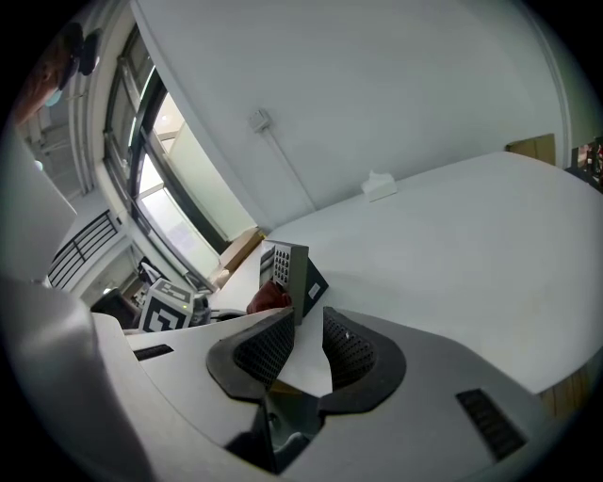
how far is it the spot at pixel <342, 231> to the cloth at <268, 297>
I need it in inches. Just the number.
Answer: 10.9
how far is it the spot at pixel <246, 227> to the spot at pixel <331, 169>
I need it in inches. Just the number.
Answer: 44.3
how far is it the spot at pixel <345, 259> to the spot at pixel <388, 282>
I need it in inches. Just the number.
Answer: 4.4
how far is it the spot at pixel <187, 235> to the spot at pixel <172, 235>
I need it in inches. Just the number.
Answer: 12.3
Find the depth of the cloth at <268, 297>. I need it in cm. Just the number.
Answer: 20.2
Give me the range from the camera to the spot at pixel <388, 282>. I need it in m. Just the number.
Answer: 0.193
